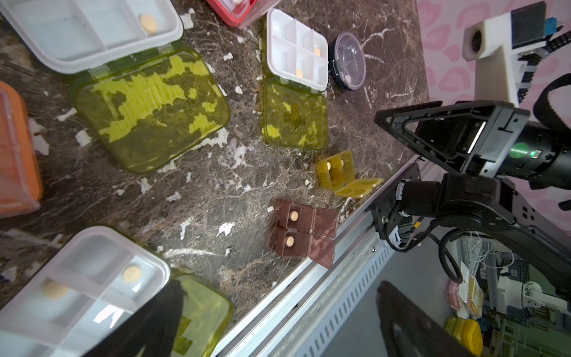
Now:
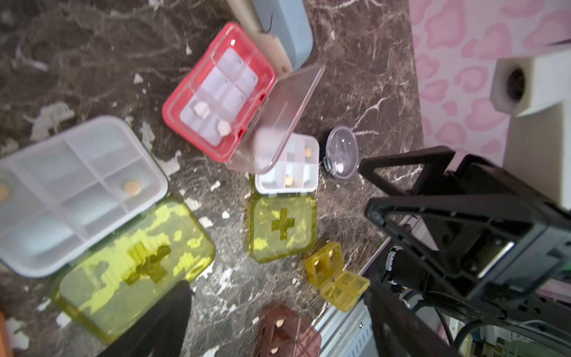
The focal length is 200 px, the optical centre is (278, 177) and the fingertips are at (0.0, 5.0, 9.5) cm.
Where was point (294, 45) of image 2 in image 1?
out of view
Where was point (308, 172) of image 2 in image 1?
[317, 74]
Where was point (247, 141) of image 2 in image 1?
[258, 21]
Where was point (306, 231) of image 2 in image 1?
[317, 135]
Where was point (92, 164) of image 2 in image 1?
out of view
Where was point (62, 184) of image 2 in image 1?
out of view
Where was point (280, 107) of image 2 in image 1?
out of view
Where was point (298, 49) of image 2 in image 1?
out of view
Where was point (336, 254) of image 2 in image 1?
[348, 165]
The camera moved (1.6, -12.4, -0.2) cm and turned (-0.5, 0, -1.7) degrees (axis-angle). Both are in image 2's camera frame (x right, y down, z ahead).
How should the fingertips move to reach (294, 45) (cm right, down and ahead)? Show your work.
Same point in image 1: out of view, so can't triangulate
Depth by eye ≈ 19.2 cm
Right of the camera ≈ 1.5 cm
Down from the camera ≈ -11.9 cm
Offset = (right, down, depth) - fingertips = (1.5, -11.9, 19.2) - (0.0, 5.0, 9.5) = (1.5, -16.9, 9.7) cm
Would closing now pinch that exact spot? no
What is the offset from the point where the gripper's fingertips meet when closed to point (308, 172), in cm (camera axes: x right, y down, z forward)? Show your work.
Same point in image 1: (317, 74)
Lens distortion: small
With the camera's turn undone = (317, 74) rotated by (0.5, 0, 1.7) degrees = (320, 73)
Shift in y = 73 - 172 = -99 px
Pixels from centre = 73 - 177 = -104 px
Depth = (focal length · move down - pixels from centre · move ahead) / shift = (200 · (-12.4) - (-104) · (-0.2)) / (-99) = (-2480 - 20.8) / (-99) = -2500.8 / (-99) = 25.3 cm
Right of the camera = (x - centre x) · depth / focal length = (308 - 278) · 25.3 / 200 = 3.8 cm
Down from the camera = (y - centre y) · depth / focal length = (172 - 177) · 25.3 / 200 = -0.6 cm
Offset = (right, down, depth) - fingertips = (3.8, -0.6, 25.3) - (0.0, 5.0, 9.5) = (3.8, -5.6, 15.8) cm
Would closing now pinch that exact spot? no
